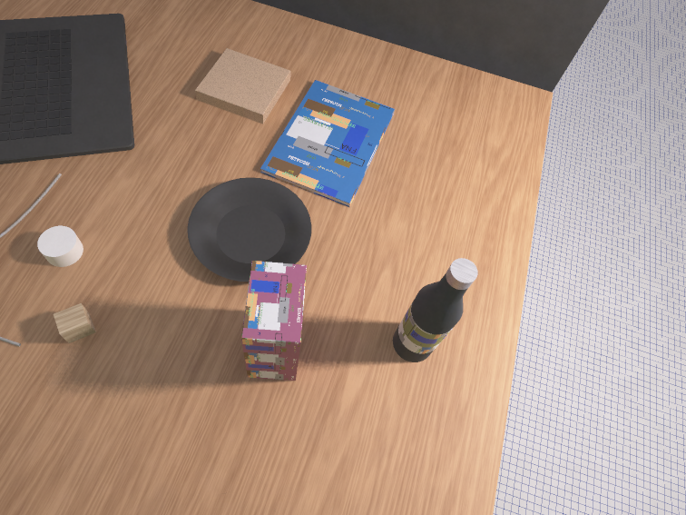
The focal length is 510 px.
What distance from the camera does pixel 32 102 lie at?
0.86 metres

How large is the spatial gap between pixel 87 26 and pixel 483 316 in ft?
2.96

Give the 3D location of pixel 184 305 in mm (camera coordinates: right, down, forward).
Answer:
(-229, 70, 731)

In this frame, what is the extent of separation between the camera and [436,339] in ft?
2.12

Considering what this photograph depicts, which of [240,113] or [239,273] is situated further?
[240,113]

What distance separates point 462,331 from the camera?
30.07 inches

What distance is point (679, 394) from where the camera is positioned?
1692 mm

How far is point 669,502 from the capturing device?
1.52m

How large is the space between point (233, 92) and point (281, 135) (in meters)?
0.12

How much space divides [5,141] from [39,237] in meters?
0.22

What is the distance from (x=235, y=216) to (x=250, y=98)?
0.24 metres

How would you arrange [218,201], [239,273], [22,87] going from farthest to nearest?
1. [22,87]
2. [218,201]
3. [239,273]

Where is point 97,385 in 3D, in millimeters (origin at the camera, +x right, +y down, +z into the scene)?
(-323, 169, 663)

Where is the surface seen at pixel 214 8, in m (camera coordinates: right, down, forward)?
(-0.267, -0.517, 1.050)

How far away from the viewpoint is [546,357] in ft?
5.57

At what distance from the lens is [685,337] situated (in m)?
1.80

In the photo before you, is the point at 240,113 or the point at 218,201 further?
the point at 240,113

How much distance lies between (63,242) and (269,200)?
0.31m

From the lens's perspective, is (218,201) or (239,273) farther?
(218,201)

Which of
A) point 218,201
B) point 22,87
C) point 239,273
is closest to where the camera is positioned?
point 239,273

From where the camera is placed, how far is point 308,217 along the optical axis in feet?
2.63

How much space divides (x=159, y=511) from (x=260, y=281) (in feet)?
0.99

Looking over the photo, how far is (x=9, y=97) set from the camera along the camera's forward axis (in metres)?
0.86
